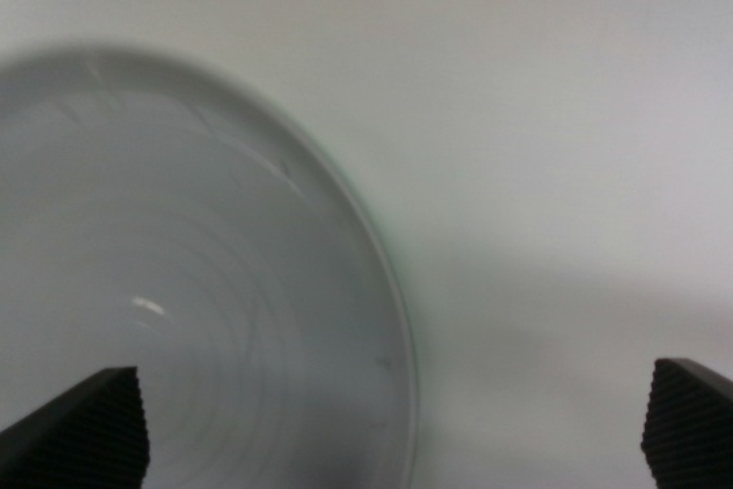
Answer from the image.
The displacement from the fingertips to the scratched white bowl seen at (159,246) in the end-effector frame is 67 mm left, 11 mm up and 63 mm forward.
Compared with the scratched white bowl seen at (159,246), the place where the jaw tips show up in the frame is lower.
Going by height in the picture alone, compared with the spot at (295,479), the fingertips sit higher.
